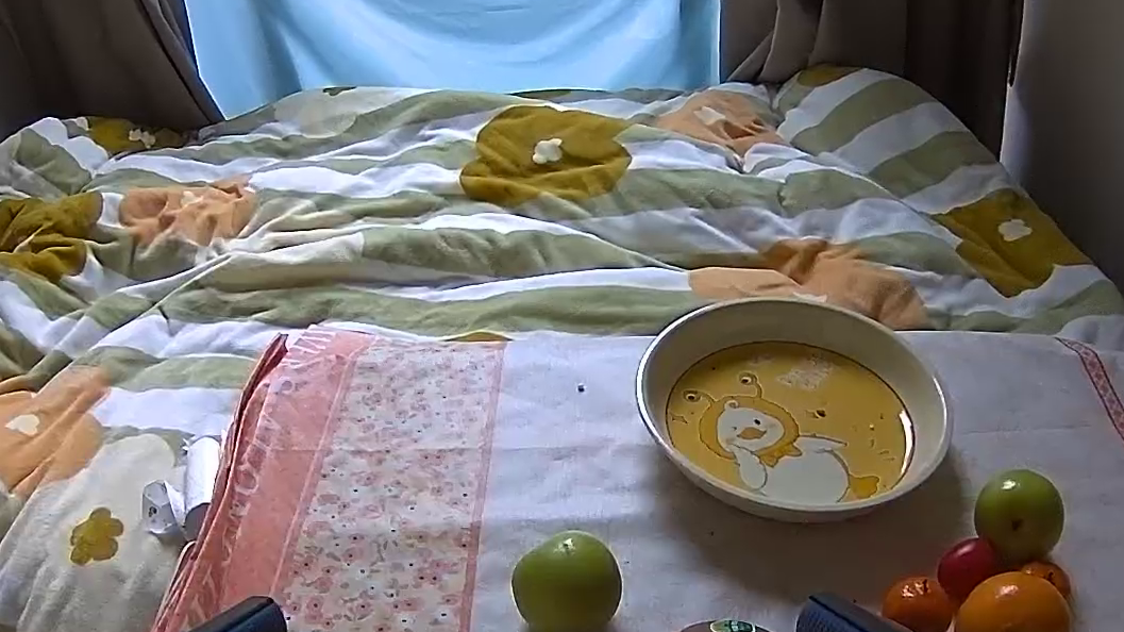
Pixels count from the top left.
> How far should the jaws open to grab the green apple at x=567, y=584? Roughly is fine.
52 mm
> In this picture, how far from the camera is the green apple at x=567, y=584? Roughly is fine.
372 mm
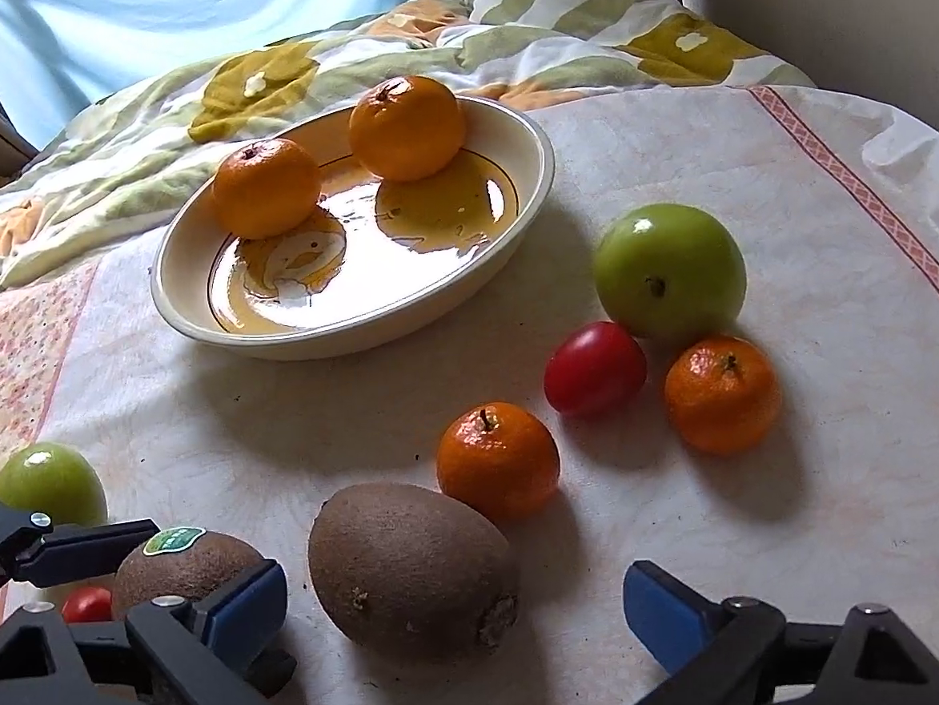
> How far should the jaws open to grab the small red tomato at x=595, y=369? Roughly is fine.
35 mm
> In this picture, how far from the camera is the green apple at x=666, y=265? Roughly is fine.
182 mm
